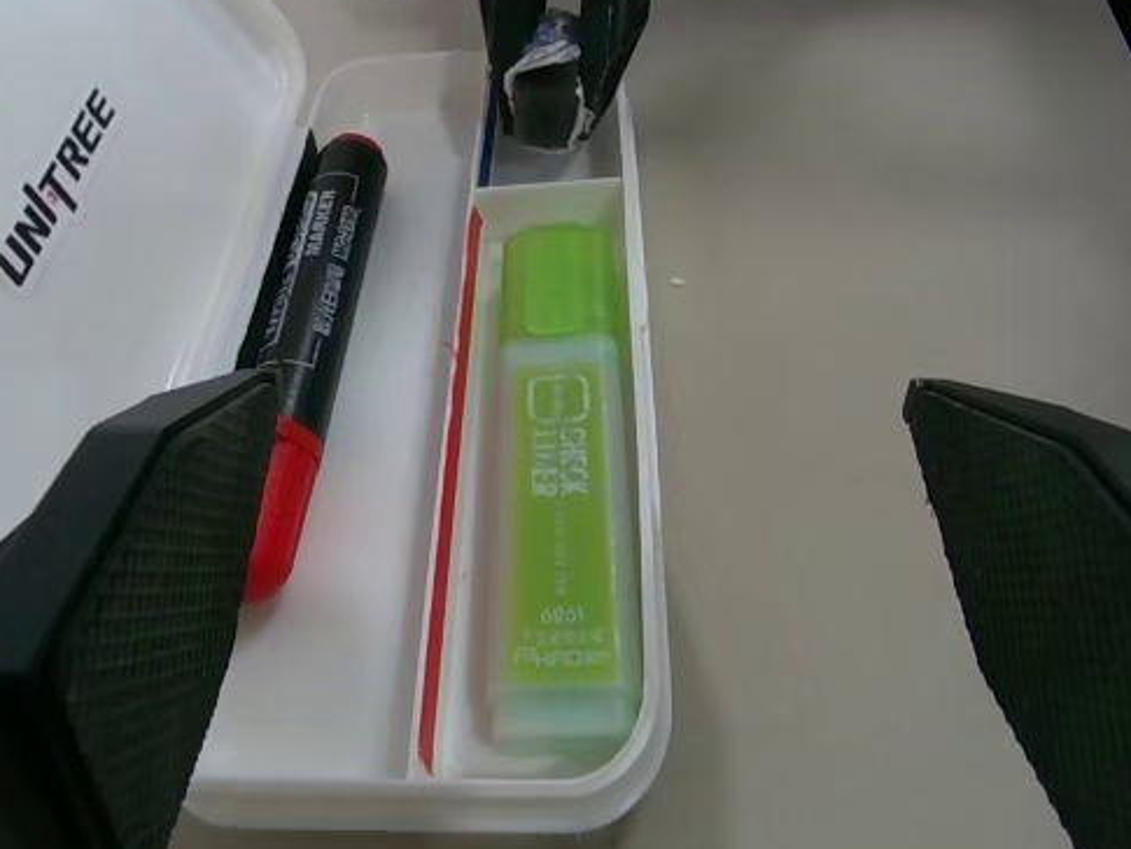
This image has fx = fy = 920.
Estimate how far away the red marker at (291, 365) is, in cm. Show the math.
Real size: about 1.7 cm
Edge pixels: (263, 359), (340, 377)
Size in pixels = sqrt((340 - 263)^2 + (377 - 359)^2) = 79 px
Depth = focal length * real size / size in pixels = 920 * 1.7 / 79 = 19.8 cm
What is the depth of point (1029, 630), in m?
0.08
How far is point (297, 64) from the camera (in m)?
0.24
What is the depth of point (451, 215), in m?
0.24
